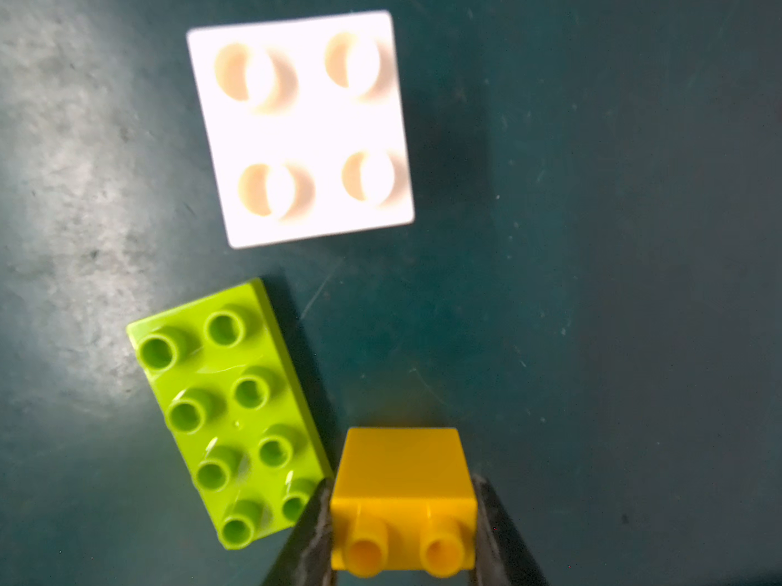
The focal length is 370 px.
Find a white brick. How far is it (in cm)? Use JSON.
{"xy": [302, 130], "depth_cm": 6.4}
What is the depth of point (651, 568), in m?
0.140
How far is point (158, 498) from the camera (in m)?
0.111
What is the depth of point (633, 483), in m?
0.133
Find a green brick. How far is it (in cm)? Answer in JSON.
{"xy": [227, 413], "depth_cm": 9.6}
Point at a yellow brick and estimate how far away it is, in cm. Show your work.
Pixel: (402, 499)
Edge pixels: (331, 502), (477, 503)
Size in the image = sqrt((477 - 331)^2 + (503 - 502)^2) = 146 px
Physical size ≈ 3.1 cm
Depth = focal length * physical size / size in the image = 370 * 3.1 / 146 = 7.9 cm
